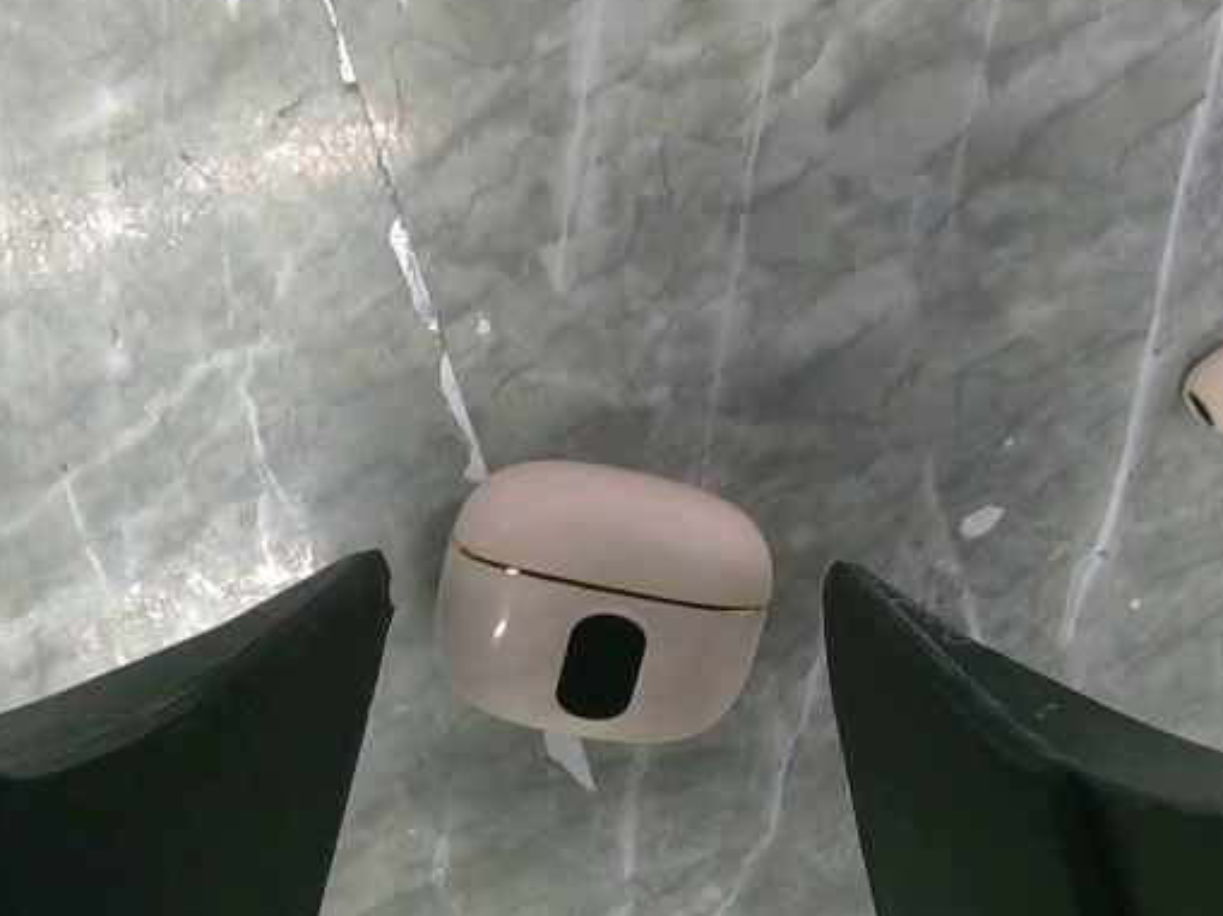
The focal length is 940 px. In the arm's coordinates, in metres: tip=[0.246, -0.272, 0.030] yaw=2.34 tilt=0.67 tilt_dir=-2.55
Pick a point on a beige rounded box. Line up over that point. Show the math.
Beige rounded box: at (604, 597)
Going straight down, the gripper lands at: (603, 581)
Offset right in the picture ≈ 0.000 m
Offset up in the picture ≈ -0.001 m
Picture right, in the arm's axes = (cos(yaw), sin(yaw)) = (cos(2.34), sin(2.34)) = (-0.696, 0.718)
Picture up, in the arm's axes = (-sin(yaw), cos(yaw)) = (-0.718, -0.696)
Move = offset right · picture right + offset up · picture up = 0.000 · (-0.696, 0.718) + (-0.001) · (-0.718, -0.696) = (0.001, 0.001) m
New position = tip + move = (0.246, -0.272) + (0.001, 0.001) = (0.247, -0.271) m
Distance to move = √(0.001² + 0.001²) = 0.001 m
Lined up already (within 0.02 m)? 0.001 < 0.02, so yes
